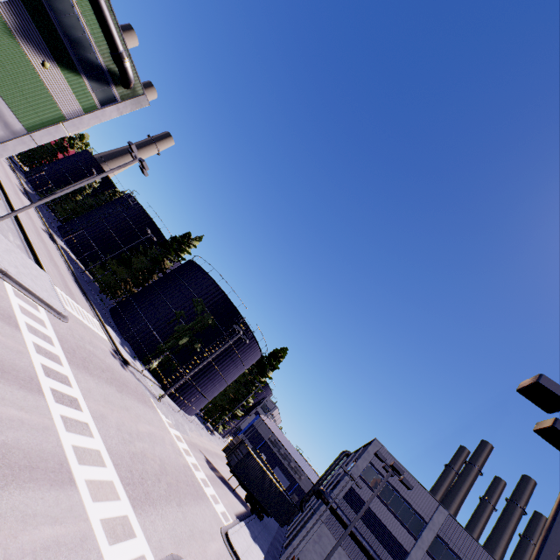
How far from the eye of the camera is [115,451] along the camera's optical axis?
12906 mm

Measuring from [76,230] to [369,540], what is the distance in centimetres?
5448

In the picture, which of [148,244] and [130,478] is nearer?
[130,478]

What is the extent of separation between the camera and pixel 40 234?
30703 mm

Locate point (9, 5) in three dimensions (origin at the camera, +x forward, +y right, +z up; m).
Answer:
(18.11, -17.52, 17.74)

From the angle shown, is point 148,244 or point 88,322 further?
point 148,244

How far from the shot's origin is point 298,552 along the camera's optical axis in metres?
27.2

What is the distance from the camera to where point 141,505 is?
461 inches

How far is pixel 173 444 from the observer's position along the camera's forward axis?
21.9m

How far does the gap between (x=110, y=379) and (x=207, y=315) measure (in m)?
15.5

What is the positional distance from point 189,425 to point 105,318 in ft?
49.8

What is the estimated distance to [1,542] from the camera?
5879mm

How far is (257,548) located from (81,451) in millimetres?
19504

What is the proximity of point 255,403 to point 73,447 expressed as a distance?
157ft

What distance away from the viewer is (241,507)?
28.1m

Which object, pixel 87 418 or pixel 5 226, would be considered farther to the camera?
pixel 5 226

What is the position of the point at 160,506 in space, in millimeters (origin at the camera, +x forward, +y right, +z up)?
(13156, -5612, -10628)

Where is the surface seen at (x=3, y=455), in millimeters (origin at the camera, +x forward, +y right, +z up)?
(7348, -7267, -4604)

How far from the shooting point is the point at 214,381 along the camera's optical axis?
118ft

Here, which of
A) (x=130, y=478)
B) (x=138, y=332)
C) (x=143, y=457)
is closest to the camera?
(x=130, y=478)

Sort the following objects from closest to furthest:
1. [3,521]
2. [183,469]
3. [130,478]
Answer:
[3,521]
[130,478]
[183,469]

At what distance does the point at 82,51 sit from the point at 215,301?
83.5 ft

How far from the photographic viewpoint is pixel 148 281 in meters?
39.2
